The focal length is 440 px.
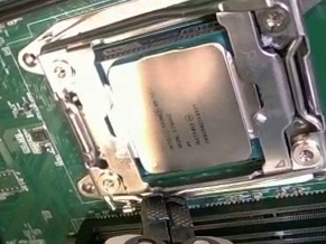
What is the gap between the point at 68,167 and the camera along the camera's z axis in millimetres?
173

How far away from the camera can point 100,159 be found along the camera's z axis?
160 millimetres

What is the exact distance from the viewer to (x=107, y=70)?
141 millimetres

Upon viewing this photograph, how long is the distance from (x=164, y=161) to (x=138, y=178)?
0.042ft

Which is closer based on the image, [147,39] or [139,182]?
[147,39]

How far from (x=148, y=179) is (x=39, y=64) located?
2.21 inches

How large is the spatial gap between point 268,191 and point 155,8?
0.251 ft

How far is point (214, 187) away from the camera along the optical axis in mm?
158

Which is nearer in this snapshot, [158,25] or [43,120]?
[158,25]

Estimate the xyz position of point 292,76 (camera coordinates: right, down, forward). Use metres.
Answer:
(0.038, -0.014, 0.132)

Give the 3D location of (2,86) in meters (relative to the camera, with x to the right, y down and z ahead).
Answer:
(-0.059, -0.013, 0.158)

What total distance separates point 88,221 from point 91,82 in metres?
0.068

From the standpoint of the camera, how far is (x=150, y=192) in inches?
6.40

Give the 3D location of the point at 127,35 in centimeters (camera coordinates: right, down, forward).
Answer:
(-1.1, -2.7, 13.6)

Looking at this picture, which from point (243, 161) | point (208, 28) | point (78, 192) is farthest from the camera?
point (78, 192)

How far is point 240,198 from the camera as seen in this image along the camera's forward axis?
16.5 centimetres

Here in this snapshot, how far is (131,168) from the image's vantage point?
0.157 m

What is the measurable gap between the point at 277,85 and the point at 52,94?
3.05 inches

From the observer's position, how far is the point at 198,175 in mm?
157

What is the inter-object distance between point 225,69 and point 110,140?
0.048 meters

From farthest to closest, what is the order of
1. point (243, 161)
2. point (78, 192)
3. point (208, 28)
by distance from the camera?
point (78, 192) → point (243, 161) → point (208, 28)

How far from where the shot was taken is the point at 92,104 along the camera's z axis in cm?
14.7

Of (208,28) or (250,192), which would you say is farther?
(250,192)
